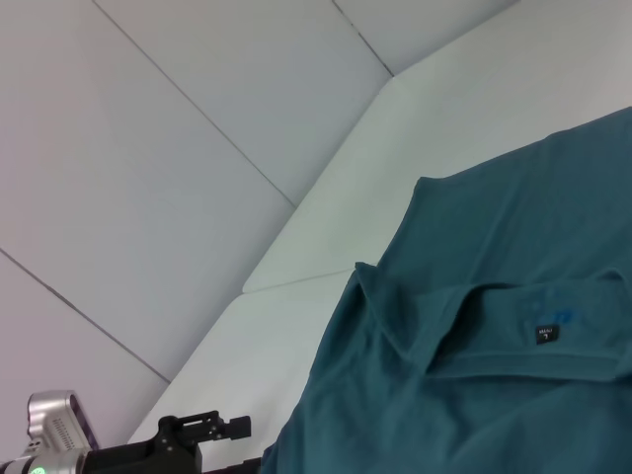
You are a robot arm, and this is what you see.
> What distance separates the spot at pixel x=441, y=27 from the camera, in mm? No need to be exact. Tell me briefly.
1108 mm from the camera.
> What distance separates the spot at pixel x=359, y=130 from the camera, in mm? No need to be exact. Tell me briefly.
About 1155 mm.
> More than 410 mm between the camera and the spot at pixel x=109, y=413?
Yes.
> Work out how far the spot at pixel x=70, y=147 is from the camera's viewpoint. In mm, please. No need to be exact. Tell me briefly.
The camera is 896 mm from the spot at pixel x=70, y=147.
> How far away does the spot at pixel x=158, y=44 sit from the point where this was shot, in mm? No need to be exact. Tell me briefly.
970 mm, roughly.
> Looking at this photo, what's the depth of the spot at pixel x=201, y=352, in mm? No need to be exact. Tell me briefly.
I'd estimate 909 mm.
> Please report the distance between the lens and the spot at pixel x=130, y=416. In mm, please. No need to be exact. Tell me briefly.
905 mm from the camera.
